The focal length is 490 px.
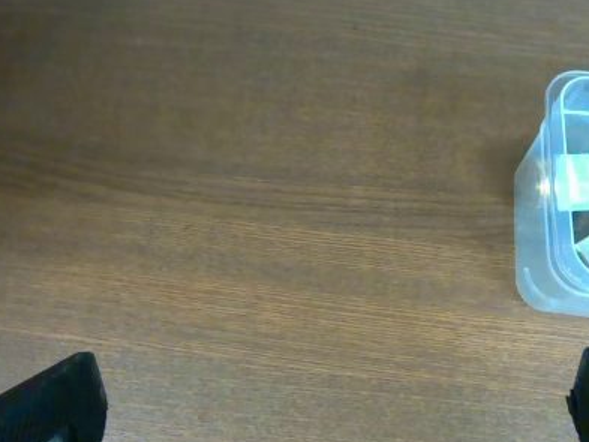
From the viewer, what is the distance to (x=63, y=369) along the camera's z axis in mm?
89

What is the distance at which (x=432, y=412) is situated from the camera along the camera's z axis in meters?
0.300

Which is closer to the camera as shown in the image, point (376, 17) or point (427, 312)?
point (427, 312)

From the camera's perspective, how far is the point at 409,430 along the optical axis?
0.977 feet

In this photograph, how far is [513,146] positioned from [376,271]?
0.149 m

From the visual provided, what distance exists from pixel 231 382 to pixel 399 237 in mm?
149

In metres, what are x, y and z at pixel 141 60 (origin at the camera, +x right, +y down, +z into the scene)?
(-0.128, -0.136, 0.420)

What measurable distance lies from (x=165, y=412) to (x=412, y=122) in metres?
0.271

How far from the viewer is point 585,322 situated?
31.0cm

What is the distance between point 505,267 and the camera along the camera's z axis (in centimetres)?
32.9

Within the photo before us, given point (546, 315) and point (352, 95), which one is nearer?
point (546, 315)

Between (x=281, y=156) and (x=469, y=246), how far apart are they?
0.510ft

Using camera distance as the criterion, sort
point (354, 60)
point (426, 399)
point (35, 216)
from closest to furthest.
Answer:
point (426, 399)
point (35, 216)
point (354, 60)

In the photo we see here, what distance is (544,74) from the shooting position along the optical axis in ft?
1.263

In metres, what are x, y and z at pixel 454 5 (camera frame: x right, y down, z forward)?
(0.145, -0.195, 0.420)

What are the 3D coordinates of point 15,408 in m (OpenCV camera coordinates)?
(-0.041, 0.028, 0.077)

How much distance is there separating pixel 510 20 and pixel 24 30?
16.84 inches

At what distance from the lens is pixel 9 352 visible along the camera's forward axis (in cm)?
33.7

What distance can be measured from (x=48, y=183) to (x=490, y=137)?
340 mm

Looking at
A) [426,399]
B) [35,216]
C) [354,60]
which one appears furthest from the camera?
[354,60]

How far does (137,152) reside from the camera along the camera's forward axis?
387mm

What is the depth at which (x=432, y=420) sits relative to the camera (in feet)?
0.980
